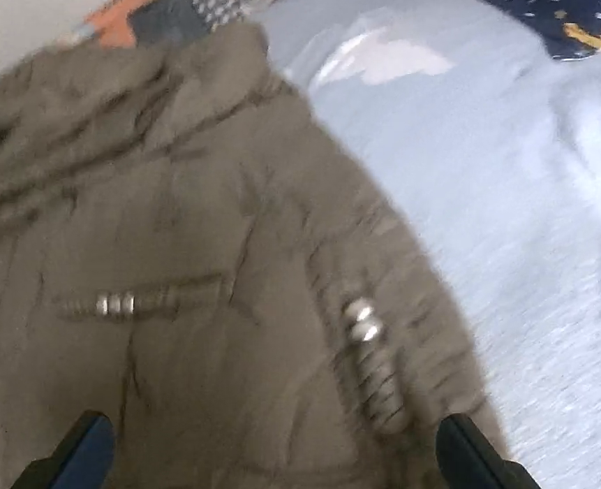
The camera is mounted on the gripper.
**Which has the larger depth value, the point at (x=283, y=371) or the point at (x=524, y=30)? Answer in a sentence.**
Looking at the point at (x=283, y=371) and the point at (x=524, y=30), the one further back is the point at (x=524, y=30).

**What is the depth value of the point at (x=350, y=436)? No need to be exact. Answer in a sentence.**
Measured from the camera, the point at (x=350, y=436) is 13 cm away.

**How far away does the point at (x=71, y=350) sit from the point where this was shot? No need to be exact. Answer in a sentence.**
The point at (x=71, y=350) lies at roughly 19 cm from the camera.

